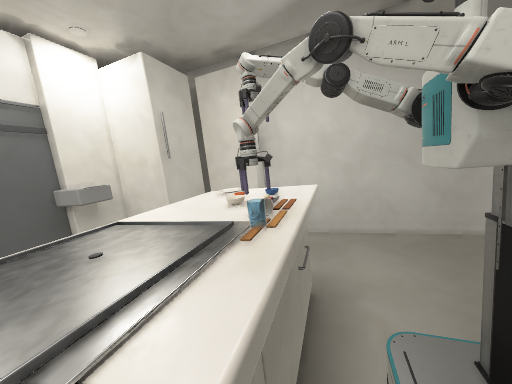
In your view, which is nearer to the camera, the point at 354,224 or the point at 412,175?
the point at 412,175

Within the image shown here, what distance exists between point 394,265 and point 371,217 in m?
0.900

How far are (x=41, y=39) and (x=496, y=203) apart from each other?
3623mm

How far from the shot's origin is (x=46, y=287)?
1.557 ft

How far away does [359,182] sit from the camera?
2766 millimetres

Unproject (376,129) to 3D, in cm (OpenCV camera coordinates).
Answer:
(151.7, -78.7, 259.4)

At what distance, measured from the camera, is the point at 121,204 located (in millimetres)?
2759

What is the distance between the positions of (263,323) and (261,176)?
280.9 cm

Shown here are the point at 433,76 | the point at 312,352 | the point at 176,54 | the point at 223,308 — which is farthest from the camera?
the point at 176,54

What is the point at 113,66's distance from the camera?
2.465 metres

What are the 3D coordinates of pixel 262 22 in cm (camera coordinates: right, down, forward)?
(7.4, -194.1, 236.0)

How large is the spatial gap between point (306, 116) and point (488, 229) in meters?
2.444

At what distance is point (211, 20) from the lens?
2233mm

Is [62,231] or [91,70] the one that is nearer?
[62,231]

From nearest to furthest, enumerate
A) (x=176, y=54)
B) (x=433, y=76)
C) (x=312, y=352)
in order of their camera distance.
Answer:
(x=433, y=76), (x=312, y=352), (x=176, y=54)

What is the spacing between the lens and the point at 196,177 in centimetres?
308.9

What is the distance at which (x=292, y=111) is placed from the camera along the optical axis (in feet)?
9.518

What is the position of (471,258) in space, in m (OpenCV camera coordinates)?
(2.059, 0.636, 1.969)

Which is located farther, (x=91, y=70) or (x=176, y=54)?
(x=176, y=54)

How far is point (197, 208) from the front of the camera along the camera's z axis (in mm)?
1266

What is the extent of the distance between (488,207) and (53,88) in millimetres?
4930

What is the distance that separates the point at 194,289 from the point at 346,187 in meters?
2.786

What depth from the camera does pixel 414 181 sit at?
2.552m
